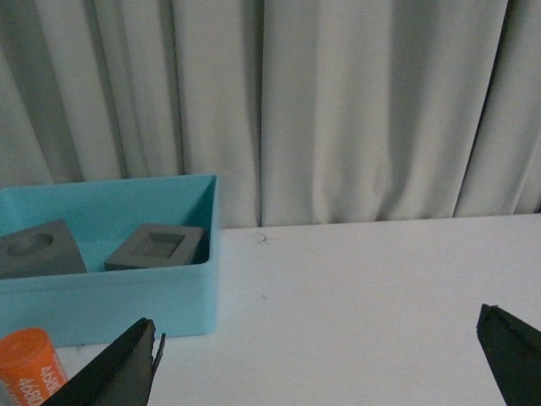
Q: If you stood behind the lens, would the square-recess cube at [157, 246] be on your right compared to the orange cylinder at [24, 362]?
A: Yes
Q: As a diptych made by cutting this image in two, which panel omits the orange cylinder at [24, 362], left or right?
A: Right
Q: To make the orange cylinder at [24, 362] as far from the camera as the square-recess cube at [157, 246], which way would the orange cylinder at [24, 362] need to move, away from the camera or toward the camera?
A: Away from the camera
